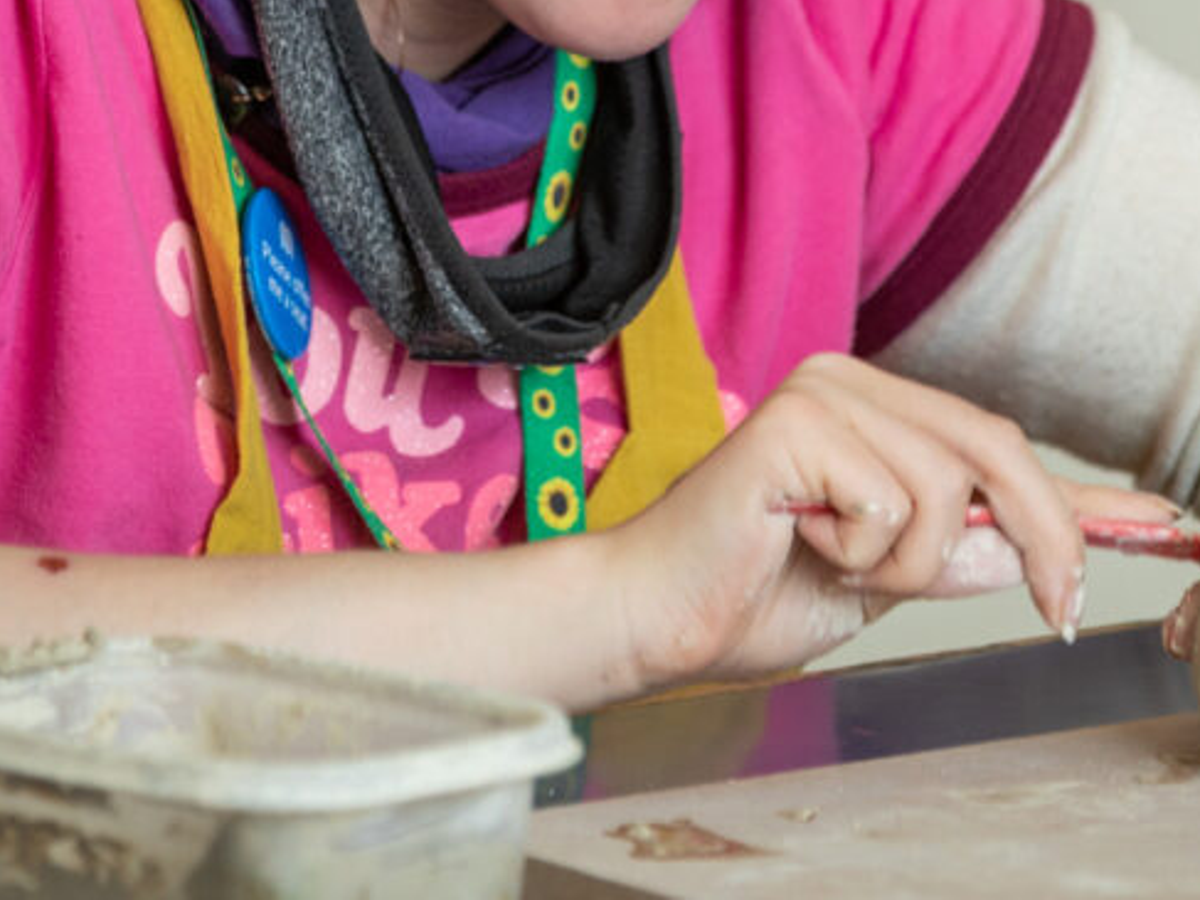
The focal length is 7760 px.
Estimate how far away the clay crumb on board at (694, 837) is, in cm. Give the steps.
Edge pixels: (607, 832), (762, 855)
True size ≈ 3.5 cm
Size in the image = √((762 − 607)² + (855 − 832)²) = 157 px
Depth = focal length × true size ÷ size in the image = 7760 × 3.5 ÷ 157 = 173.0 cm
